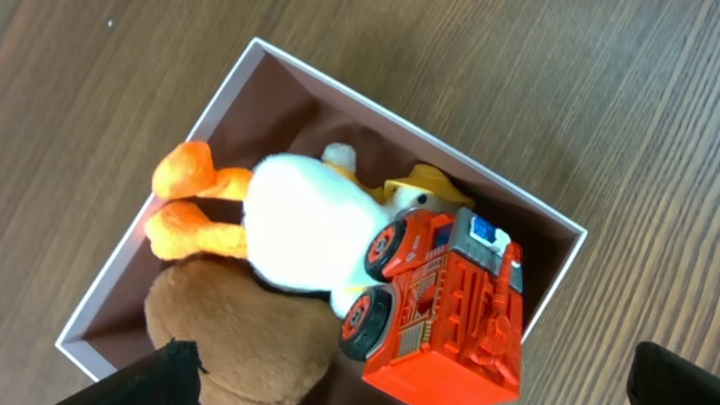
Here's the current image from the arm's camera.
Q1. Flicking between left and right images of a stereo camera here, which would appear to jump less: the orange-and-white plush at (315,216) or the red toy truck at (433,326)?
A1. the orange-and-white plush

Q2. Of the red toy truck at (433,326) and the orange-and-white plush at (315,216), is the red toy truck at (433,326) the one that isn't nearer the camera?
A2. no

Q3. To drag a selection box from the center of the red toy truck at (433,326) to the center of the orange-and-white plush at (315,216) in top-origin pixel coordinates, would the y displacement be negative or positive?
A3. negative

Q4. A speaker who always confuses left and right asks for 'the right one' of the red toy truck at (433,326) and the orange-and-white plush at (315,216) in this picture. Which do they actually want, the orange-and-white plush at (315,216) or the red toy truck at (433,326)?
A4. the orange-and-white plush

